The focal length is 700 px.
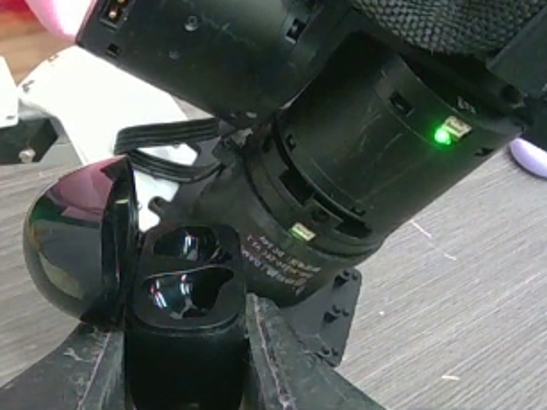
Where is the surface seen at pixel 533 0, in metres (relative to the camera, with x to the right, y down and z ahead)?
(0.052, -0.041, 0.148)

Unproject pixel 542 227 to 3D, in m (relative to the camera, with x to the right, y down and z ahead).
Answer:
(0.186, 0.016, 0.510)

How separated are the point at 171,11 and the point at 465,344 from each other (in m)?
0.307

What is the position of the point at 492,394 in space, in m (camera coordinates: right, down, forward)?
(0.118, 0.103, 0.389)

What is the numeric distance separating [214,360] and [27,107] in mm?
143

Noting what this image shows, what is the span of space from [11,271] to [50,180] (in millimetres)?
73

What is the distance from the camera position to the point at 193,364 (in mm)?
115

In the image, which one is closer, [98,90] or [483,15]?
[483,15]

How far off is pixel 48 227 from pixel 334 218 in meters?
0.109

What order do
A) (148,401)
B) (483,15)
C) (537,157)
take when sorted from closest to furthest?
1. (148,401)
2. (483,15)
3. (537,157)

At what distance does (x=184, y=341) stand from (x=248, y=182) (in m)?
0.111

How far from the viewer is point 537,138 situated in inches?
7.77

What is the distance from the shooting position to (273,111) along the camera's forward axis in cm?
18.2

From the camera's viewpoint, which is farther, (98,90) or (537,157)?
(537,157)

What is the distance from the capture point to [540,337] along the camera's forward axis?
1.417 ft

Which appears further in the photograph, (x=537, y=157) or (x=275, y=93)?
(x=537, y=157)

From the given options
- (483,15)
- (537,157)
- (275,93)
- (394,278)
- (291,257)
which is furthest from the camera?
(537,157)

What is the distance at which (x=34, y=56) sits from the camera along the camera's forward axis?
448 millimetres

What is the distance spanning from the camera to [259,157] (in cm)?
21.6

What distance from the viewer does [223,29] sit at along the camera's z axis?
0.166 meters

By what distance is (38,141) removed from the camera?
0.771 ft

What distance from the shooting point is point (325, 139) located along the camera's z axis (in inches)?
7.75

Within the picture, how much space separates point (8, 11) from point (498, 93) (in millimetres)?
343
